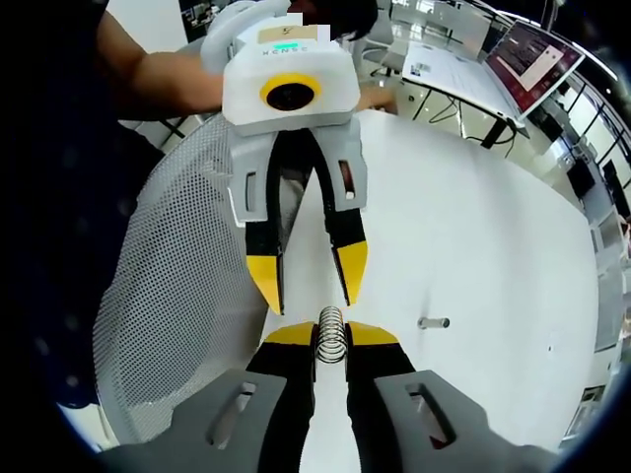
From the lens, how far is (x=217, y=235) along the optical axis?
21.5 cm

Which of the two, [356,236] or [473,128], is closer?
[356,236]

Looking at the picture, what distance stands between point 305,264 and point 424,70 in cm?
41.6

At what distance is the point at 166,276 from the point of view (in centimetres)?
15.9

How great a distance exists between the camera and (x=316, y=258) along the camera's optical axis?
27.5 centimetres

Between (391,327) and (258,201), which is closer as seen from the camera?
(258,201)

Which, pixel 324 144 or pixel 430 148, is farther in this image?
pixel 430 148

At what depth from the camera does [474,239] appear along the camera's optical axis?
29.0cm

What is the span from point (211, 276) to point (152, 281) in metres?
0.076

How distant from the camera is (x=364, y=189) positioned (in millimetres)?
135

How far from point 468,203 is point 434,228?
0.109 m

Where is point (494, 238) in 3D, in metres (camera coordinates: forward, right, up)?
(0.292, 0.313, -0.010)

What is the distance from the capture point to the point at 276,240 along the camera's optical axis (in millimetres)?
133

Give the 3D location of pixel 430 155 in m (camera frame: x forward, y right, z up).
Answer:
(0.364, 0.214, 0.158)

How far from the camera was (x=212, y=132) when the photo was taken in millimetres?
170

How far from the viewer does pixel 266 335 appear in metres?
0.234

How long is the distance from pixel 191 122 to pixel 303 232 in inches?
87.30

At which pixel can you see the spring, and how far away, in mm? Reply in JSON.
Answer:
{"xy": [333, 336], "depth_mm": 110}
